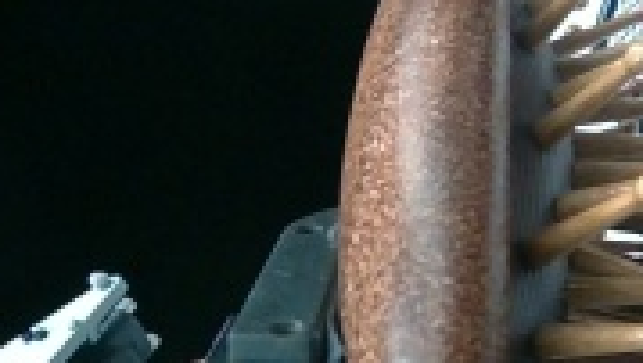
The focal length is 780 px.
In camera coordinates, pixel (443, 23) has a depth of 2.6in.
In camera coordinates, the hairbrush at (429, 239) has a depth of 2.4in.
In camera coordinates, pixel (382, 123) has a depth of 2.6in.
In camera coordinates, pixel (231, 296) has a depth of 55.4in.
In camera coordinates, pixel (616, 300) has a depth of 3.3in.
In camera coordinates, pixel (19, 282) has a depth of 49.7in.
